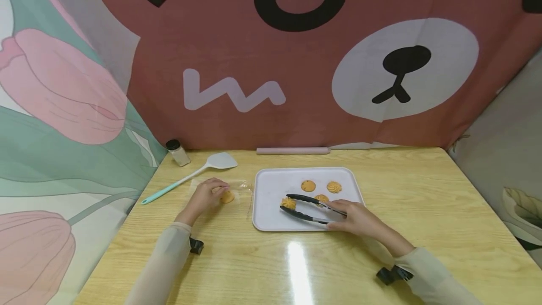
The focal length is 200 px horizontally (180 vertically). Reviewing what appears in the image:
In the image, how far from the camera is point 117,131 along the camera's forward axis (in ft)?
1.77

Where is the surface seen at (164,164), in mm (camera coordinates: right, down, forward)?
(-376, 47, 716)

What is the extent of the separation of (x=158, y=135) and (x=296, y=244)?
23.08 inches

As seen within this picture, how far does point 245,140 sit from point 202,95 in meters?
0.21

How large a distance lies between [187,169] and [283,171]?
33.2cm

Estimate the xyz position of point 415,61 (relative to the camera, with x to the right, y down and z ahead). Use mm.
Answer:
(352, -244, 481)

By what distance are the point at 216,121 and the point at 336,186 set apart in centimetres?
42.9

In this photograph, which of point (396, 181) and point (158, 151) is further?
point (158, 151)

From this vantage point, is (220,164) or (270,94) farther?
(220,164)

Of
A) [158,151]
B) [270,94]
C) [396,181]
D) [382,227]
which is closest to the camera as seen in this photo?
[382,227]

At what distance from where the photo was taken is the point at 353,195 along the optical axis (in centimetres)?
57.4

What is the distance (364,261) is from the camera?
454mm

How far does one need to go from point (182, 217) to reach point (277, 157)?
370mm

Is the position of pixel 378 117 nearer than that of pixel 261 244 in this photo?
No

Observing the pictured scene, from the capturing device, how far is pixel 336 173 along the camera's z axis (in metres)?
0.63

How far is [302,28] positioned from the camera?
446 mm

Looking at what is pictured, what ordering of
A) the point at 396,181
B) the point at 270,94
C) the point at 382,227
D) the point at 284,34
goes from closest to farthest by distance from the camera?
the point at 382,227, the point at 284,34, the point at 270,94, the point at 396,181

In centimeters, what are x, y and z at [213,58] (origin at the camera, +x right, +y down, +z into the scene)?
(-13.6, -25.7, 48.9)

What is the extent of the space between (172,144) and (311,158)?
46.8 cm

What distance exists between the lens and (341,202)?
475 mm

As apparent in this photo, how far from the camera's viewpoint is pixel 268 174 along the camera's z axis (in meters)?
0.64

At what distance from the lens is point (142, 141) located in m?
0.64

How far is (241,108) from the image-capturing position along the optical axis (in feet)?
1.94
